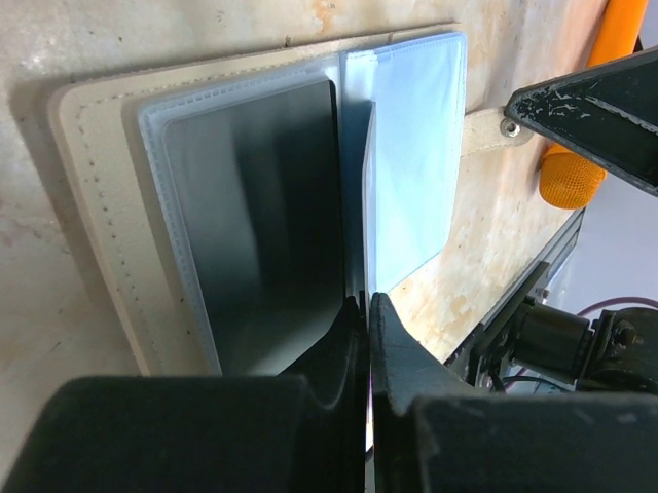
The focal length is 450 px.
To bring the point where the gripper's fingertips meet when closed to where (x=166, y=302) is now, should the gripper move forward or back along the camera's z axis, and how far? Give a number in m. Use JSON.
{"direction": "back", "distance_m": 0.047}

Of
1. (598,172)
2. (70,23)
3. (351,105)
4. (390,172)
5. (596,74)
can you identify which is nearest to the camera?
(70,23)

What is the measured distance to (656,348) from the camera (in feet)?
1.045

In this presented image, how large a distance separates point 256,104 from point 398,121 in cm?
6.1

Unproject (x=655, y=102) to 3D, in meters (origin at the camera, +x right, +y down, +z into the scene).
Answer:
(0.142, -0.063, 0.180)

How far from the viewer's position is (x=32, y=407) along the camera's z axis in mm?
92

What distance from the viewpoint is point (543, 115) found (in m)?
0.205

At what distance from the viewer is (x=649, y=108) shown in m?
0.181

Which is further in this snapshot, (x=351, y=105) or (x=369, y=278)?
(x=369, y=278)

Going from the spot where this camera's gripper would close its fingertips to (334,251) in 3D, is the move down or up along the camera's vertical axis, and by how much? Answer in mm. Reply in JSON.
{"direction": "up", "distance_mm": 18}

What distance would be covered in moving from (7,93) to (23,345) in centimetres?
4.5

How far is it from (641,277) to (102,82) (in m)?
0.720

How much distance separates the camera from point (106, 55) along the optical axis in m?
0.084

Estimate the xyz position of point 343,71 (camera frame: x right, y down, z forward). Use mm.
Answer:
(4, -49, 123)

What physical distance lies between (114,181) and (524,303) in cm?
39.1

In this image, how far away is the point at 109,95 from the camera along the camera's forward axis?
8.2 cm

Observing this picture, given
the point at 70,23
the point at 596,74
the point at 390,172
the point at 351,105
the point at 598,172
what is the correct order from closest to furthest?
1. the point at 70,23
2. the point at 351,105
3. the point at 390,172
4. the point at 596,74
5. the point at 598,172

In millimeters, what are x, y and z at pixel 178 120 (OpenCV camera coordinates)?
(-29, -25, 90)

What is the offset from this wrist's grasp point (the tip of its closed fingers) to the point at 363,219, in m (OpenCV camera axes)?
(-0.002, -0.028, -0.008)

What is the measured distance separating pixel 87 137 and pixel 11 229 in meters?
0.020

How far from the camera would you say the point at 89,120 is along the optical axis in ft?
0.263

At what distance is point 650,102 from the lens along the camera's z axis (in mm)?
180

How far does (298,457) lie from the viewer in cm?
3.4

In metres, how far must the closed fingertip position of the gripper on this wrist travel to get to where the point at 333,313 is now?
0.012

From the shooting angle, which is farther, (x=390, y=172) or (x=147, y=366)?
(x=390, y=172)

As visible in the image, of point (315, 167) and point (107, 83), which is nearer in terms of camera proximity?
point (107, 83)

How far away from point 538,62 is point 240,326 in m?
0.264
